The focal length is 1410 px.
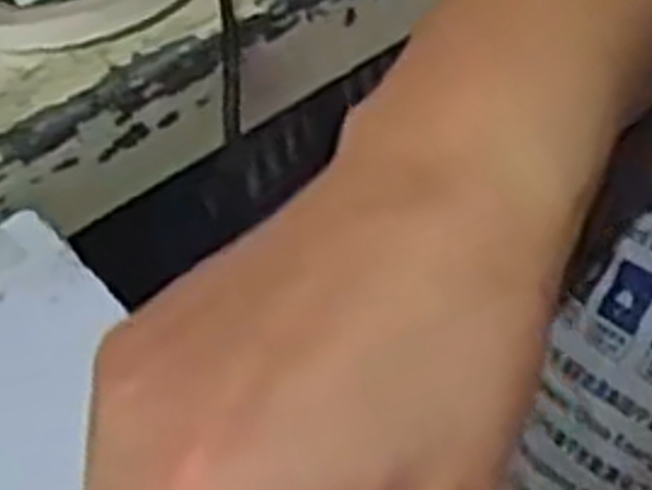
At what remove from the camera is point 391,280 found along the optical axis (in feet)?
0.86

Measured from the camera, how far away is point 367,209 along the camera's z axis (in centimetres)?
27.0

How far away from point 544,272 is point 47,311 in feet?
0.57

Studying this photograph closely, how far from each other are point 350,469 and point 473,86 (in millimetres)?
86

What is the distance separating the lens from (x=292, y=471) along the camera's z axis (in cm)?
24.7

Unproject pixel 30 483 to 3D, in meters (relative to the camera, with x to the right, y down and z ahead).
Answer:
(-0.075, 0.061, 0.362)

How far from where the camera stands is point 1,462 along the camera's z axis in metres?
0.37

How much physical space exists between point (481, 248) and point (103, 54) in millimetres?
214

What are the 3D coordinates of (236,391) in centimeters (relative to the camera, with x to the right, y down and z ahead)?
(-1.6, 2.6, 25.1)

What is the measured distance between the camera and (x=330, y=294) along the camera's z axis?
0.856ft

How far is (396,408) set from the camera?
0.25 metres

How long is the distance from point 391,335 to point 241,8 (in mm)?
224

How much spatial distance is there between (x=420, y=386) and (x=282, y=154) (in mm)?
253

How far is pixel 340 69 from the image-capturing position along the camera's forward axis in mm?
496

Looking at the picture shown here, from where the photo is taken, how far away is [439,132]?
28.1 cm

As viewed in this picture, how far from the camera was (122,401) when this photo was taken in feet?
0.85

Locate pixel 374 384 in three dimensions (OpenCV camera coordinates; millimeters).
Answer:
(9, 25, 253)

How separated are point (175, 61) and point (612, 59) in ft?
0.63
